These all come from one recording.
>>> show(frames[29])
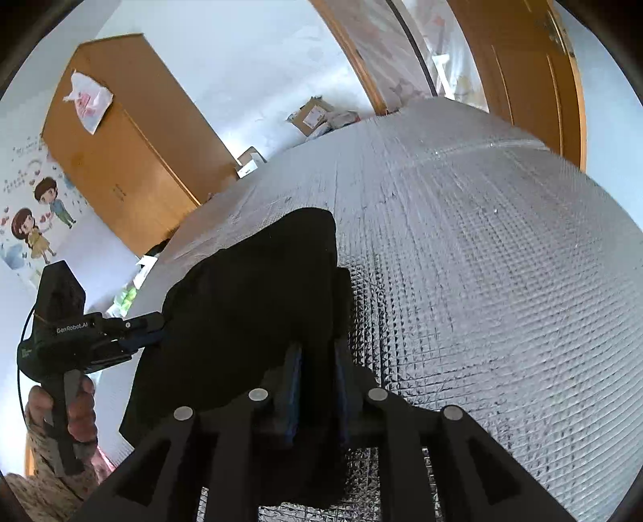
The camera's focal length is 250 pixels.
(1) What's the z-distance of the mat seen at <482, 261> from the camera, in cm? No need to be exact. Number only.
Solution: 14
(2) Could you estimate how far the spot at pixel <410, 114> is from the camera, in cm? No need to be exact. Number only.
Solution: 40
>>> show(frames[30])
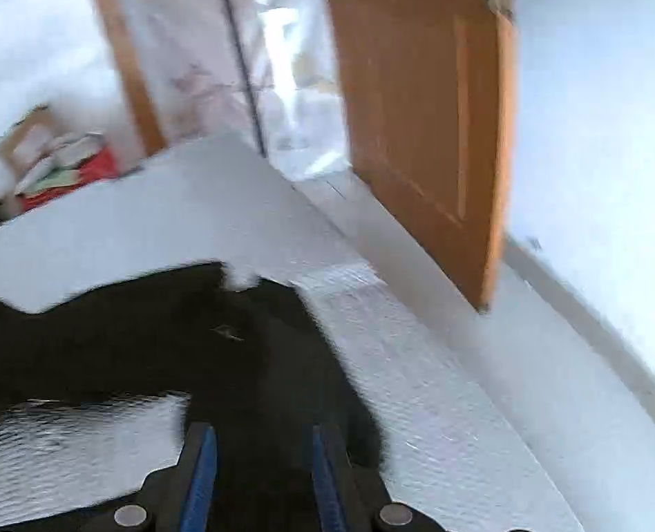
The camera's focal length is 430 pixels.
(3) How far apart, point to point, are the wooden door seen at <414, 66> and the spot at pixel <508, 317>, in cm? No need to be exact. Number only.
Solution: 76
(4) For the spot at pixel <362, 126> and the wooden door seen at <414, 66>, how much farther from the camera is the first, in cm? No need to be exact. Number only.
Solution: 54
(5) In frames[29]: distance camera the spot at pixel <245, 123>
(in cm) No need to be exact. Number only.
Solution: 125
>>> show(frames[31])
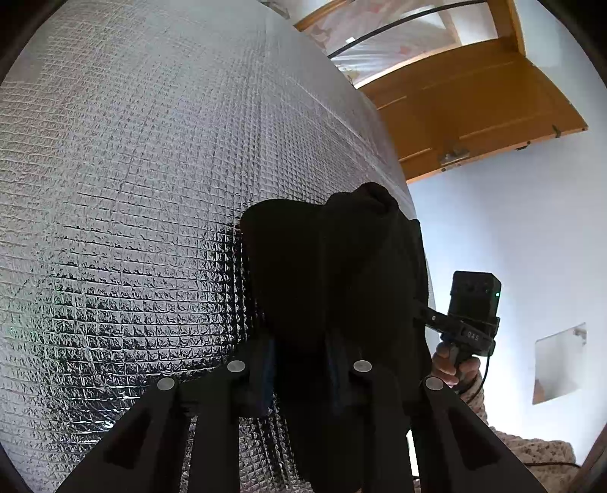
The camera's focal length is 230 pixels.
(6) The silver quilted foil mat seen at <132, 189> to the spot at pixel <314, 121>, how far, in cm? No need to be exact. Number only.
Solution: 23
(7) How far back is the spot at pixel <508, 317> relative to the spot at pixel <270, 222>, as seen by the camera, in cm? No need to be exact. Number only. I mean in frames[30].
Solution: 80
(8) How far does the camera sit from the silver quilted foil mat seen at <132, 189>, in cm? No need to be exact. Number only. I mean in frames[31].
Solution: 9
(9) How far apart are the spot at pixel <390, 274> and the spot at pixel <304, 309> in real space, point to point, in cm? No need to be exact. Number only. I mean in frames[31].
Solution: 8
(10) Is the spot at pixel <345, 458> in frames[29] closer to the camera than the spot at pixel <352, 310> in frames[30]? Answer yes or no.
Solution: Yes.
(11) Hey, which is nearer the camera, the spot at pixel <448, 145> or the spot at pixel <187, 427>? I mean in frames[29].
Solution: spot at pixel <187, 427>
